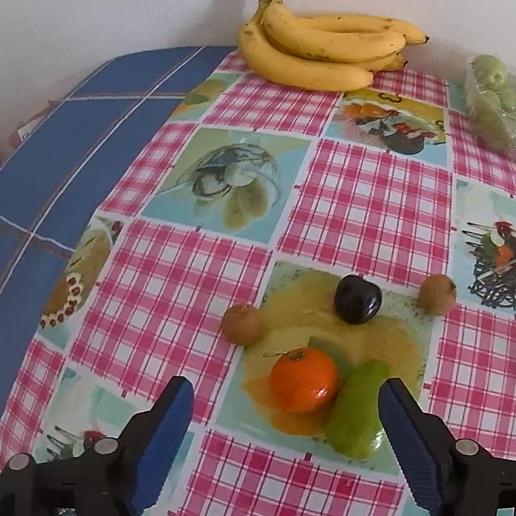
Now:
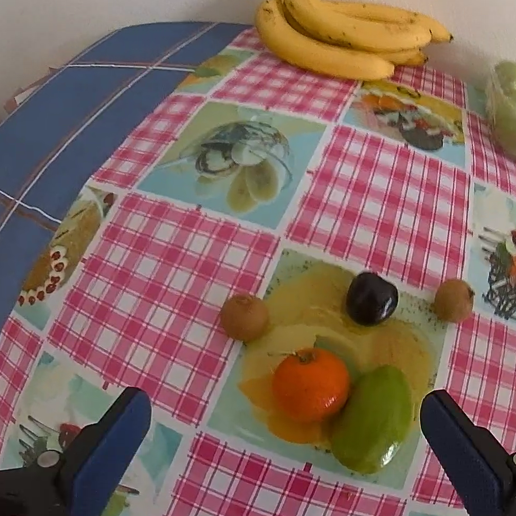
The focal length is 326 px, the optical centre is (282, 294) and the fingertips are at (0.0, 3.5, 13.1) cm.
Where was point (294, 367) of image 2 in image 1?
[286, 364]
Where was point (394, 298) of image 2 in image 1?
[378, 297]
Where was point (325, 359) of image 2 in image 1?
[313, 356]
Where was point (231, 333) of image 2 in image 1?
[232, 339]
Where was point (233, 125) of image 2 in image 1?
[224, 149]
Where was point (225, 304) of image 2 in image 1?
[225, 314]
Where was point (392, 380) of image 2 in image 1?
[378, 372]
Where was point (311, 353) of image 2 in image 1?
[302, 351]
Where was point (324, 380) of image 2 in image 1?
[312, 375]
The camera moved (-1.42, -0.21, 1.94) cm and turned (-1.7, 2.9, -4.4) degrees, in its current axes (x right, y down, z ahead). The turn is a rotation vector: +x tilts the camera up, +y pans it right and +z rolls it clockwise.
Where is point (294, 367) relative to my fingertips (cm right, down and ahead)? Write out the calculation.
Match in image 1: (286, 364)
Lens distortion: small
Corrected for the turn = (286, 364) rotated by (1.7, -2.9, 4.4) degrees = (265, 353)
Parallax in x = 265 − 294 = -29 px
Pixels from centre = 265 − 282 = -17 px
Depth = (focal length × move right − pixels from centre × move ahead) ÷ parallax = (326 × (-1.42) − (-17) × 1.94) ÷ (-29) = (-462.92 − (-32.98)) ÷ (-29) = -429.94 ÷ (-29) = 14.8 cm
Right of the camera = (x − centre x) × depth ÷ focal length = (294 − 282) × 14.8 ÷ 326 = 0.5 cm
Down from the camera = (y − centre y) × depth ÷ focal length = (367 − 294) × 14.8 ÷ 326 = 3.3 cm
From the fingertips = (right, down, depth) − fingertips = (0.5, 3.3, 14.8) − (0.0, 3.5, 13.1) = (0.5, -0.2, 1.7) cm
Between the fingers? no
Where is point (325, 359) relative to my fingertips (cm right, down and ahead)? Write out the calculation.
Match in image 1: (313, 356)
Lens distortion: small
Corrected for the turn = (313, 356) rotated by (1.7, -2.9, 4.4) degrees = (292, 347)
Parallax in x = 292 − 325 = -33 px
Pixels from centre = 292 − 282 = 10 px
Depth = (focal length × move right − pixels from centre × move ahead) ÷ parallax = (326 × (-1.42) − 10 × 1.94) ÷ (-33) = (-462.92 − 19.4) ÷ (-33) = -482.32 ÷ (-33) = 14.6 cm
Right of the camera = (x − centre x) × depth ÷ focal length = (325 − 282) × 14.6 ÷ 326 = 1.9 cm
Down from the camera = (y − centre y) × depth ÷ focal length = (359 − 294) × 14.6 ÷ 326 = 2.9 cm
From the fingertips = (right, down, depth) − fingertips = (1.9, 2.9, 14.6) − (0.0, 3.5, 13.1) = (1.9, -0.6, 1.5) cm
Between the fingers? no
